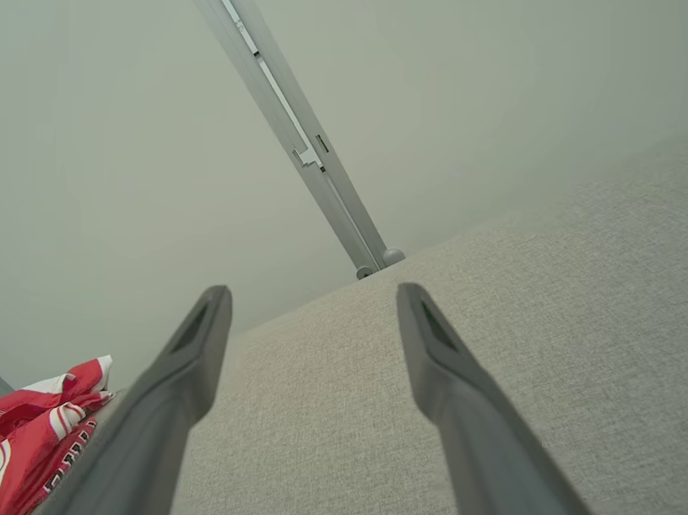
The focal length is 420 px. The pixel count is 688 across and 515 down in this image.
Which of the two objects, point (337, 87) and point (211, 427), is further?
point (337, 87)

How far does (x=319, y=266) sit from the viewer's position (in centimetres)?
74.3

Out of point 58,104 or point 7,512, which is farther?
point 58,104

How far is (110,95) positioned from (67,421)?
490 millimetres

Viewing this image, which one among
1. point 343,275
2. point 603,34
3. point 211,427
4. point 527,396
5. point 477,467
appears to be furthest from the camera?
point 343,275

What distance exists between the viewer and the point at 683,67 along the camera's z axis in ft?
1.949

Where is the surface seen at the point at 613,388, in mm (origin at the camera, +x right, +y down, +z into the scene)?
(150, 73, 244)

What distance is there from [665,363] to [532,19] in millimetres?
506

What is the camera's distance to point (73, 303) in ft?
2.605

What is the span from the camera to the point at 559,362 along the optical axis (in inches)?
10.76

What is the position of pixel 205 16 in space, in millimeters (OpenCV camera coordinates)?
(-199, -349, 580)

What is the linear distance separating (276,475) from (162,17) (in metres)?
0.625

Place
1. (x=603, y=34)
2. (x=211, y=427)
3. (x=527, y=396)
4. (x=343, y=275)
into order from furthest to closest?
(x=343, y=275) > (x=603, y=34) > (x=211, y=427) > (x=527, y=396)

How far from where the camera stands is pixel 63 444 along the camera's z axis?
457mm

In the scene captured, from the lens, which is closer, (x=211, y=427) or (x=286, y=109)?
(x=211, y=427)

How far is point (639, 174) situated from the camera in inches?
16.35

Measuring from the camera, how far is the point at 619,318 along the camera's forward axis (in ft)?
0.923

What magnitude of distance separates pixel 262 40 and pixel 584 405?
0.585m

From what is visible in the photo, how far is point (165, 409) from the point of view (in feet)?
0.234

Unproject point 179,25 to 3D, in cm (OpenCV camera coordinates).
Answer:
(-24.1, -34.2, 58.4)

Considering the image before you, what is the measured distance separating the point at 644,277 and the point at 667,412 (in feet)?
0.359

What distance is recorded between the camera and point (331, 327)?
43.3 cm
